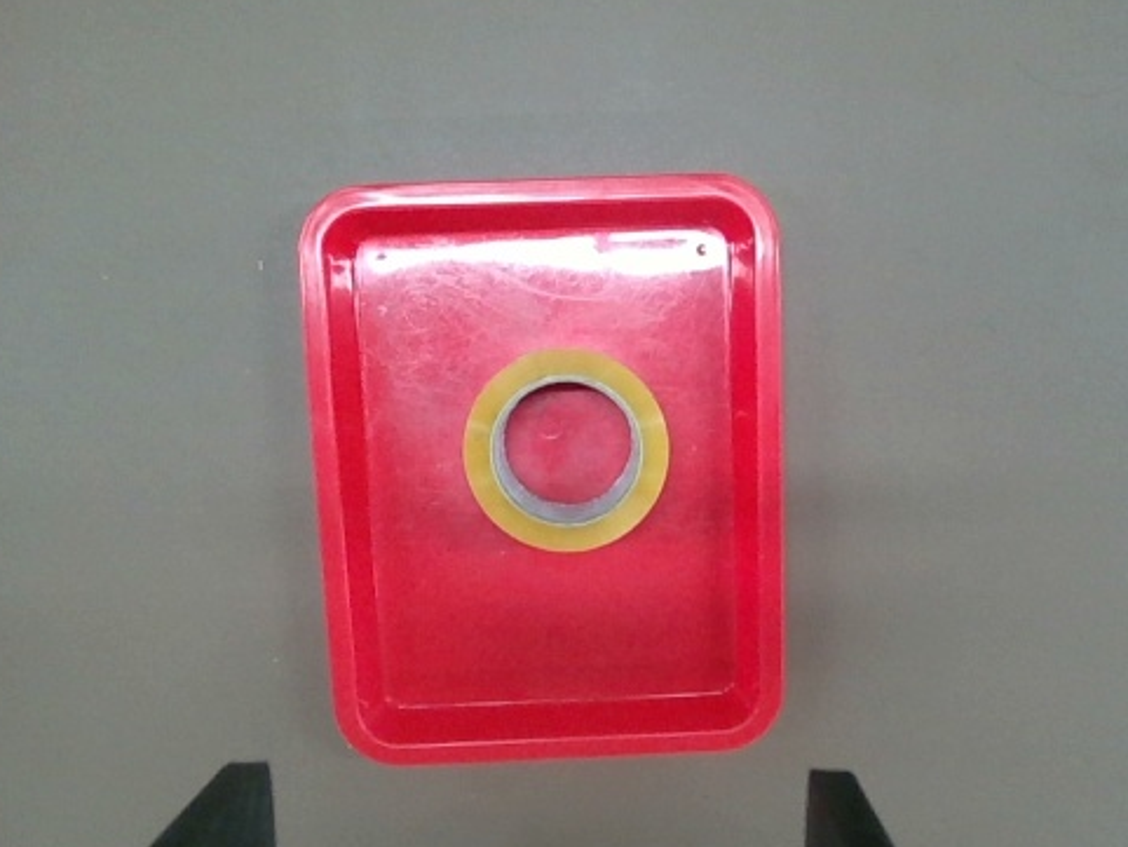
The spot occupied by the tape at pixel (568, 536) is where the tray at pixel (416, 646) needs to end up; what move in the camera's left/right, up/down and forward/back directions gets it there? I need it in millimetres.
right by 96 millimeters / up by 73 millimeters / back by 56 millimeters
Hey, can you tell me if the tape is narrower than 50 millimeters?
no
